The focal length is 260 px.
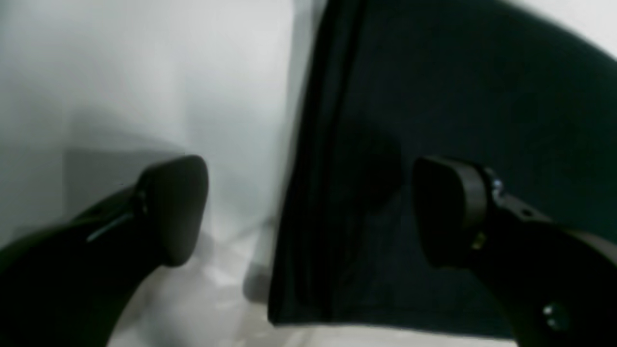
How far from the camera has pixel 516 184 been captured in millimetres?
127

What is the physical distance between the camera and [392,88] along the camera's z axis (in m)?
0.111

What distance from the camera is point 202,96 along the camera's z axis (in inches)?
4.58

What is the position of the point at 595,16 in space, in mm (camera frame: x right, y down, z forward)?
(142, -81, 128)

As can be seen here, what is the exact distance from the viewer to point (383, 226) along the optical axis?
11.2cm

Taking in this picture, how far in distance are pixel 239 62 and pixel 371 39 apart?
6.0cm

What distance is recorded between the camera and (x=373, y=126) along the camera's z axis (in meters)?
0.110

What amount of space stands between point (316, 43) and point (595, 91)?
0.155 meters

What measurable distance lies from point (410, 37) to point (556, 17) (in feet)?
0.267

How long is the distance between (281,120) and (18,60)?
0.114m

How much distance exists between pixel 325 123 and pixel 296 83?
0.024 metres

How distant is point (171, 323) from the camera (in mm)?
132

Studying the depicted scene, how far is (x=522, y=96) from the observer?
0.442 feet

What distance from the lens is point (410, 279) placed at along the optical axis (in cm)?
11.7

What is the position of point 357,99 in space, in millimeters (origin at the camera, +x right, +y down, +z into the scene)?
(18, -32, 108)

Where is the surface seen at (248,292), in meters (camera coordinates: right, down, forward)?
(-0.033, 0.059, 0.132)

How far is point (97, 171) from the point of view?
118mm

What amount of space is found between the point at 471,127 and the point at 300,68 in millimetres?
83
